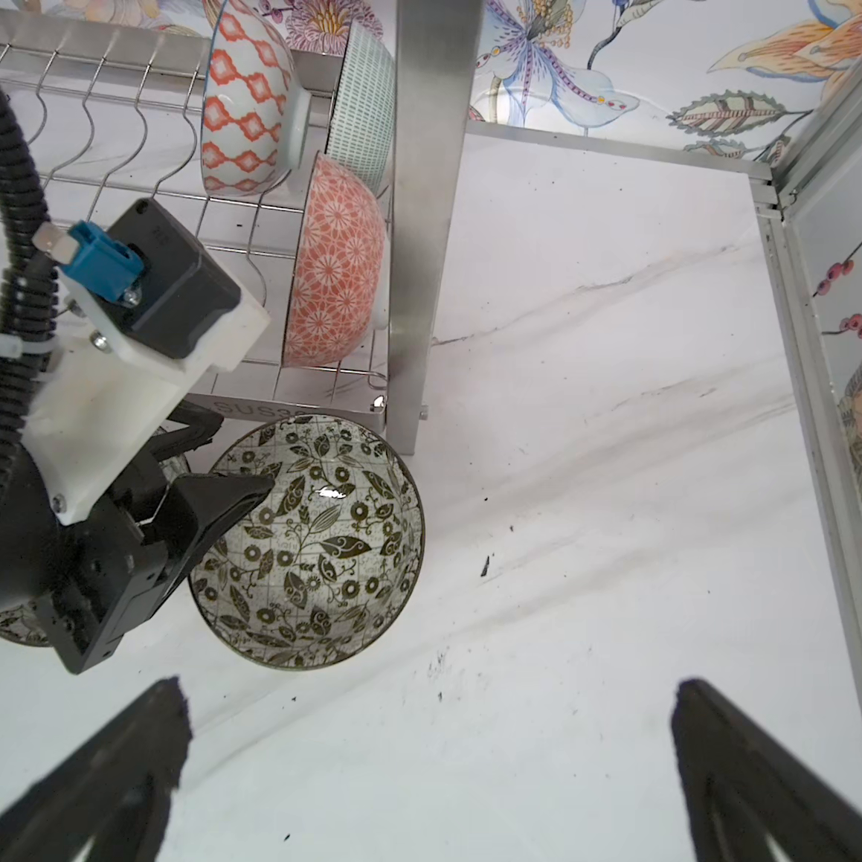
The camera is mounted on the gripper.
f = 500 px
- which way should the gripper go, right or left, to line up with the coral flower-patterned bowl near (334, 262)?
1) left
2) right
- 1) left
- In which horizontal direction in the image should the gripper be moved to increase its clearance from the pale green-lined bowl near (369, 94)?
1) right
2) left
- 1) right
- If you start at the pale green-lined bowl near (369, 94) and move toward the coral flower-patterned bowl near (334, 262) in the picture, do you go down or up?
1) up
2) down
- 2) down
